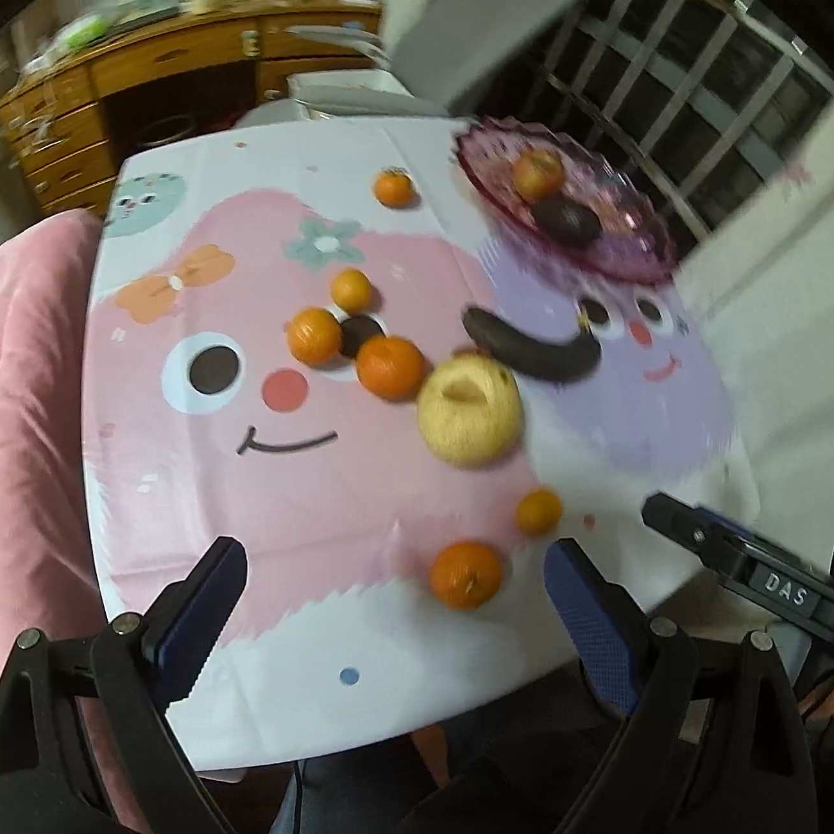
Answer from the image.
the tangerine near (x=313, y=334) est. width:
0.038 m
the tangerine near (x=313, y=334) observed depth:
0.254 m
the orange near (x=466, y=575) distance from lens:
0.224 m
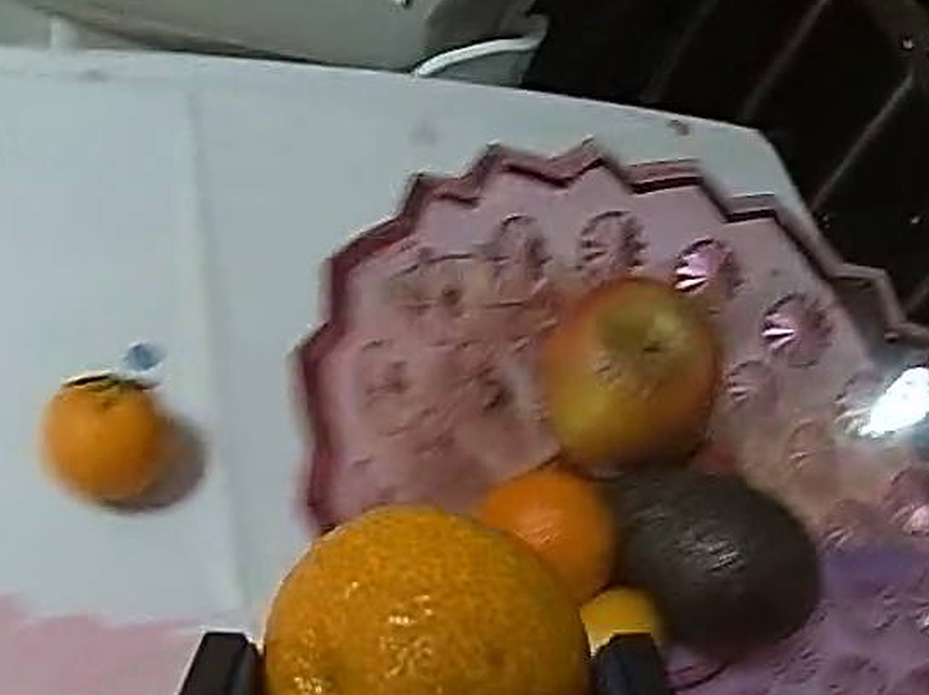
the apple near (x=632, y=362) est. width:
0.061 m
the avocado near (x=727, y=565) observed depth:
0.322 m
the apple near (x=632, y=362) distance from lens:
0.342 m
